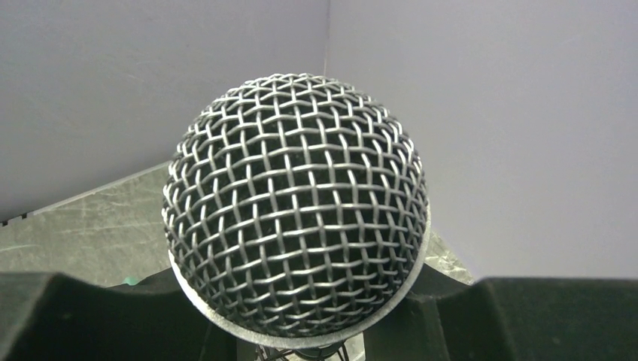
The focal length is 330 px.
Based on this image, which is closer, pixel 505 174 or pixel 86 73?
pixel 505 174

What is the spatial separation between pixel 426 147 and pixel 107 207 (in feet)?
1.867

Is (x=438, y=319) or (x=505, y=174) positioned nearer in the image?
(x=438, y=319)

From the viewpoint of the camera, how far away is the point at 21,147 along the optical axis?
524 millimetres

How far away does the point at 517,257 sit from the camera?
439 mm

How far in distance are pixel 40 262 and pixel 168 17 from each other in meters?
0.443

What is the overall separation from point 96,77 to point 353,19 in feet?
1.427

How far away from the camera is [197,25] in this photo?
20.87 inches

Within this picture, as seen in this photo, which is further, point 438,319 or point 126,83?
point 126,83

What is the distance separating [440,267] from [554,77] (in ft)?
1.068

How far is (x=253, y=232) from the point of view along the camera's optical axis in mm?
52

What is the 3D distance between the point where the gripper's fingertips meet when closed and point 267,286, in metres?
0.096

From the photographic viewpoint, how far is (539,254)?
0.407m

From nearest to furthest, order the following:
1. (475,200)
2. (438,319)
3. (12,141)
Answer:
(438,319)
(475,200)
(12,141)

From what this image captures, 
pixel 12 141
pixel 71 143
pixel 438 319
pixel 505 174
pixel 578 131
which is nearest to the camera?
pixel 438 319

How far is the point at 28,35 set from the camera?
1.410ft

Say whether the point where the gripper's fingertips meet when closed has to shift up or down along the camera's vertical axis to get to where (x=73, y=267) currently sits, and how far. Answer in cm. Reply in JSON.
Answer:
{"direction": "down", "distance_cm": 12.3}

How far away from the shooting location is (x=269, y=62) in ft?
2.126

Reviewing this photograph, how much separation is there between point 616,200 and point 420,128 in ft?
0.877

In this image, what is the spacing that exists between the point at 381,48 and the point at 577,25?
296mm

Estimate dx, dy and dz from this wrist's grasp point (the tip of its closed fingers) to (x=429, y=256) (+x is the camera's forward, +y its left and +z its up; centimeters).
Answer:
(39.4, -18.1, -11.0)

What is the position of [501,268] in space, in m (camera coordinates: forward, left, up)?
(0.471, -0.257, -0.130)

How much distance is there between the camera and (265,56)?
63.3 cm

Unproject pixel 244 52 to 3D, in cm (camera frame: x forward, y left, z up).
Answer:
(60.5, 15.0, 23.6)

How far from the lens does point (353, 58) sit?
0.623 meters

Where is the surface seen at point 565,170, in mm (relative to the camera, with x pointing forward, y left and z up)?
(342, -254, 9)

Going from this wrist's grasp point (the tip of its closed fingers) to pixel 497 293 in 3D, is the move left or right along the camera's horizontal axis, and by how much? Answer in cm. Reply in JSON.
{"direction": "right", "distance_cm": 2.3}
